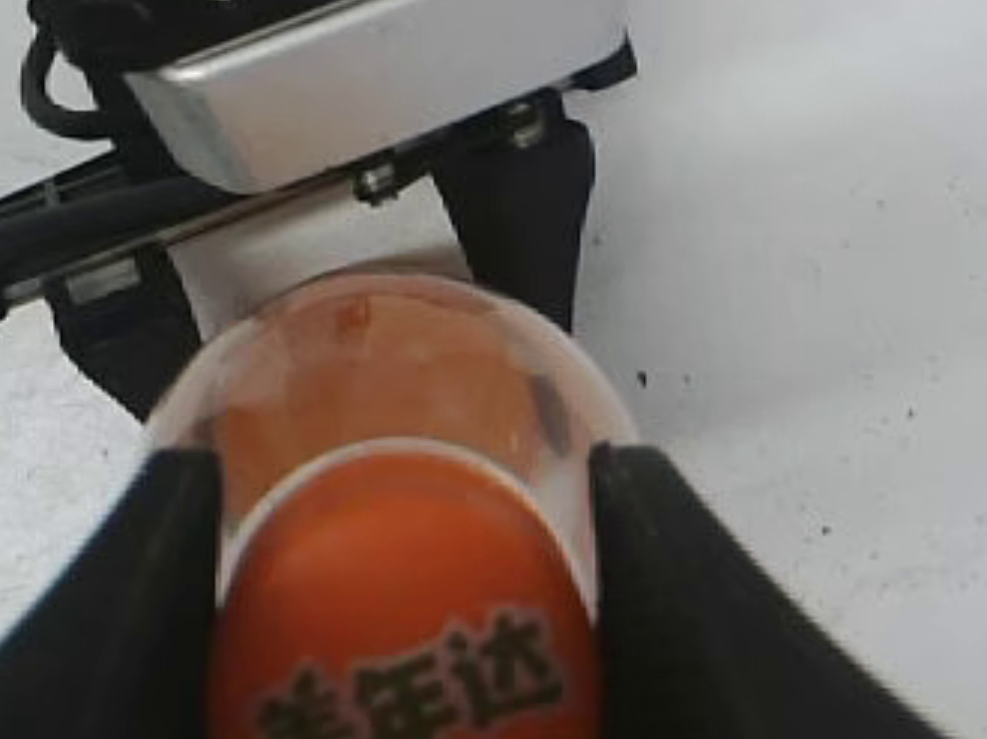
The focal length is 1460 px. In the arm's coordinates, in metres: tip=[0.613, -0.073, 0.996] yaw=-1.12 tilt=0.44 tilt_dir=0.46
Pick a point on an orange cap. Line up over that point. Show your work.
Orange cap: pixel (405, 704)
Where the gripper would land: (411, 571)
Offset right in the picture ≈ -0.001 m
Offset up in the picture ≈ -0.004 m
Picture right, in the arm's axes = (cos(yaw), sin(yaw)) = (cos(-1.12), sin(-1.12)) = (0.436, -0.900)
Picture up, in the arm's axes = (-sin(yaw), cos(yaw)) = (0.900, 0.436)
Move = offset right × picture right + offset up × picture up = -0.001 × (0.436, -0.900) + (-0.004) × (0.900, 0.436) = (-0.004, -0.001) m
Goal = tip + move = (0.613, -0.073) + (-0.004, -0.001) = (0.609, -0.074) m
Distance to move = √((-0.004)² + (-0.001)²) = 0.004 m
Already lined up (within 0.02 m)? 0.004 < 0.02, so yes
